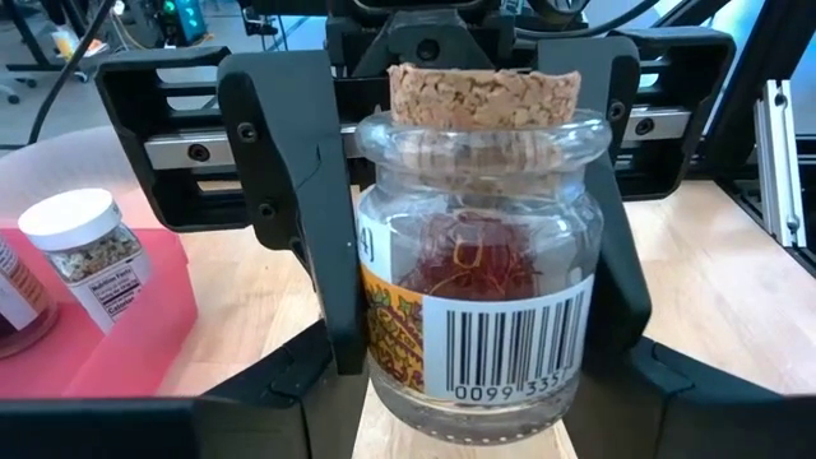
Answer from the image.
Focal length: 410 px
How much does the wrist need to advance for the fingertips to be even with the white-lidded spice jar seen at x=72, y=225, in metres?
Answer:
0.111
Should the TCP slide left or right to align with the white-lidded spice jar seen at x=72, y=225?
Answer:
left
